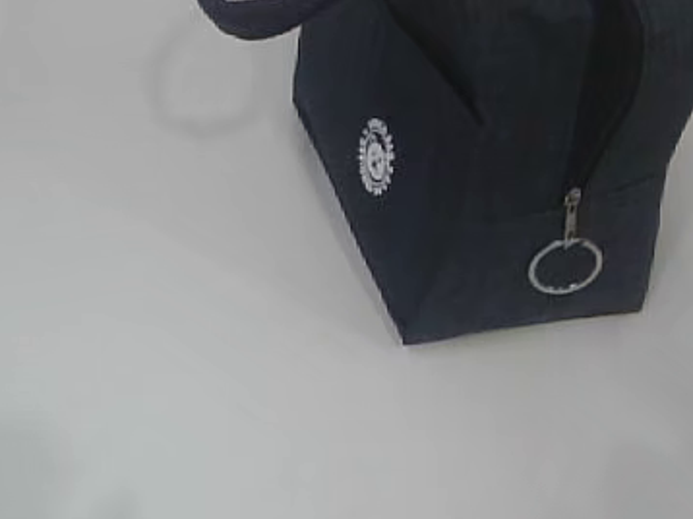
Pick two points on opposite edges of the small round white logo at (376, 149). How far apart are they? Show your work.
Real size ≈ 3.4 cm
Edge pixels: (376, 119), (376, 194)
Size in pixels = 194 − 119 = 75 px
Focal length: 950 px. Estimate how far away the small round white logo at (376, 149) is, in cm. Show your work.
Depth = focal length × real size / size in pixels = 950 × 3.4 / 75 = 43.1 cm
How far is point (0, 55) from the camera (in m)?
0.627
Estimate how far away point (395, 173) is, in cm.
42.6
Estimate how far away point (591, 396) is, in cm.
43.2
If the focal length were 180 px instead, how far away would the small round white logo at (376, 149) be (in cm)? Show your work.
Depth = focal length × real size / size in pixels = 180 × 3.4 / 75 = 8.2 cm
